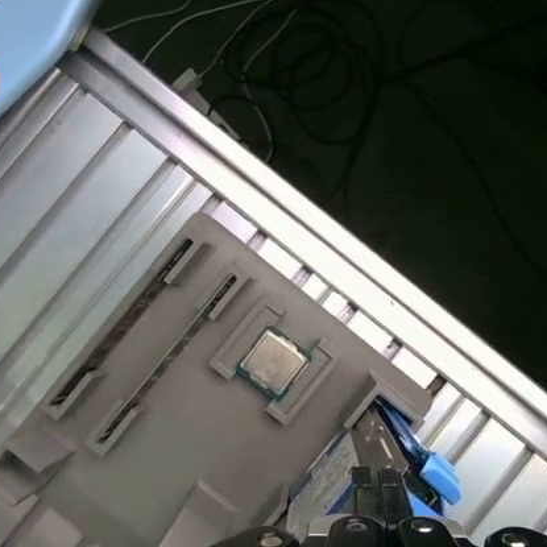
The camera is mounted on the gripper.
Query: Suppose the robot's fingers can barely span the processor chip at (276, 361). Would they span the grey parts tray at (152, 440)?
Result: no
Query: Would the grey parts tray at (152, 440) take up more room on the table than the processor chip at (276, 361)?
Result: yes
Query: If you pull the grey parts tray at (152, 440) toward the centre of the photo, on which side of it are you, left or right?
Result: right
